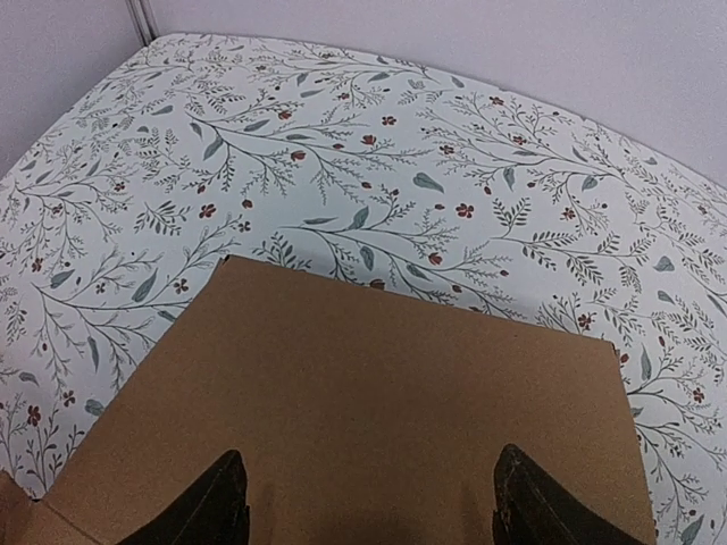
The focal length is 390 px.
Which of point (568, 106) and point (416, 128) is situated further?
point (568, 106)

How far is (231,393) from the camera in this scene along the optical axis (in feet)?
0.548

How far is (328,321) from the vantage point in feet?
0.686

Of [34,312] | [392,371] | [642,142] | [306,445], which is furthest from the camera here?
[642,142]

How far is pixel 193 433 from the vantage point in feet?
0.486

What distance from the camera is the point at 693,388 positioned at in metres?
0.244

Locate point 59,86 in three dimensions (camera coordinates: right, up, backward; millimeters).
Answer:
(-514, 309, -459)

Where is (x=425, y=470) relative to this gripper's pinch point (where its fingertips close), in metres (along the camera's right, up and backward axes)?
(0.024, -0.032, -0.055)

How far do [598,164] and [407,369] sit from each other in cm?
35.2

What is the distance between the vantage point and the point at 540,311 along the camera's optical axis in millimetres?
286

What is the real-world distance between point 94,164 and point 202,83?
182mm

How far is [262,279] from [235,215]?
0.131 metres

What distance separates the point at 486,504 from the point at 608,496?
66 mm

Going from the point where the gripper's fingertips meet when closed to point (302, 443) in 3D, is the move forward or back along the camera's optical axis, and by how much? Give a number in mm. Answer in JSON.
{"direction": "forward", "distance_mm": 60}

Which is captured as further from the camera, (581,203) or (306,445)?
(581,203)

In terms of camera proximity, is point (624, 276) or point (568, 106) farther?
point (568, 106)

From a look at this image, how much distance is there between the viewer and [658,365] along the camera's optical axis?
258 mm

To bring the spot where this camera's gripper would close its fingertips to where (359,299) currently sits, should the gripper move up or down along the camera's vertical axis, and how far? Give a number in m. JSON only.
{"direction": "up", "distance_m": 0.036}

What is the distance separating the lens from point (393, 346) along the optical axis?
201 millimetres

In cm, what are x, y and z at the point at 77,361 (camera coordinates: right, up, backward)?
(-24.3, -7.7, -26.0)

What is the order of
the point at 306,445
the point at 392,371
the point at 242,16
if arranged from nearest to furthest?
1. the point at 306,445
2. the point at 392,371
3. the point at 242,16

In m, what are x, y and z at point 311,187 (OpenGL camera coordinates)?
(-0.049, 0.076, -0.351)

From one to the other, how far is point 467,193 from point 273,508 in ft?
0.995

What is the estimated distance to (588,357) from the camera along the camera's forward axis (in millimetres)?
209

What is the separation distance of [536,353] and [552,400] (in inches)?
1.29

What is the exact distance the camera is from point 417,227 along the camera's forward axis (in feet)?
1.073

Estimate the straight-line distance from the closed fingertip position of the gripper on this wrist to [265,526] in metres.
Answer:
0.066
